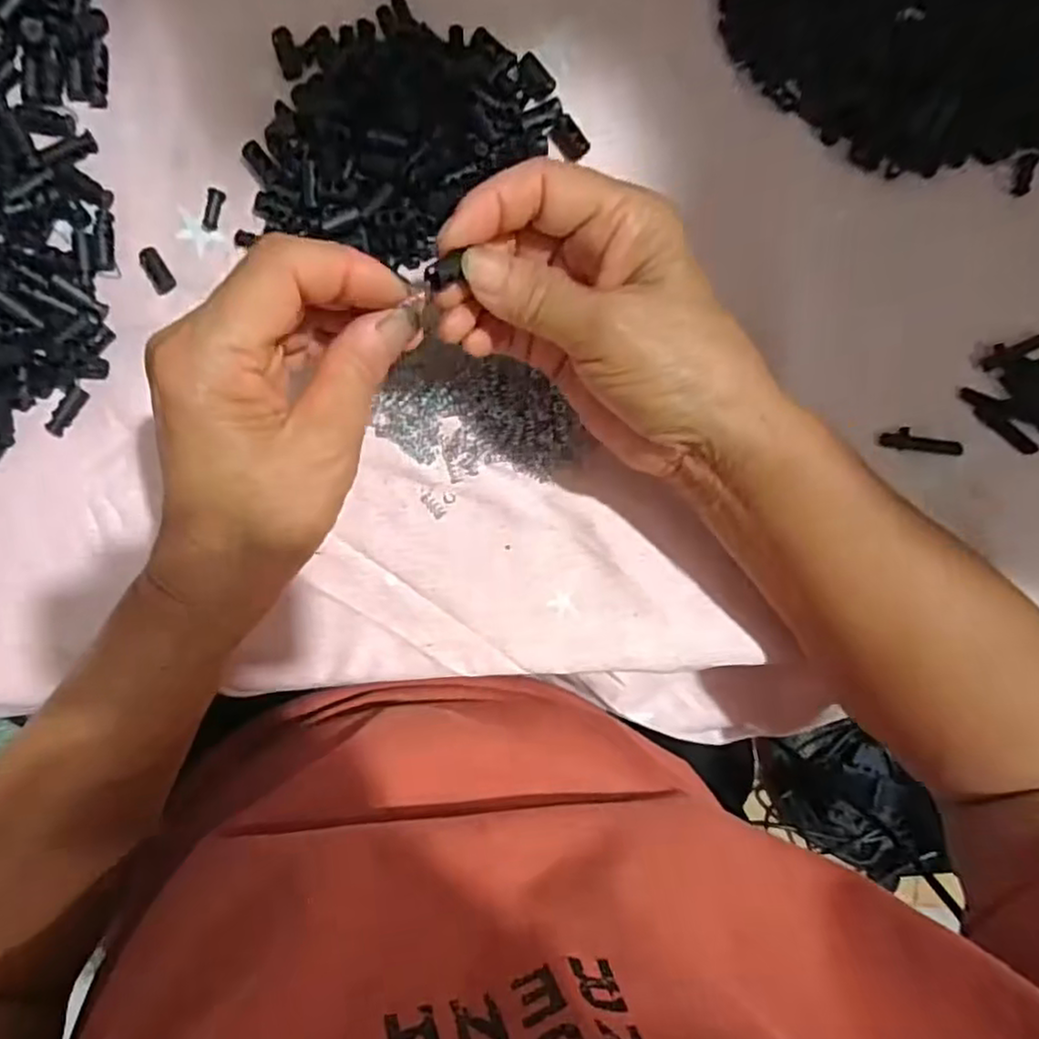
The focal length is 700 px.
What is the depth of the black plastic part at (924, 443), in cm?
33.5
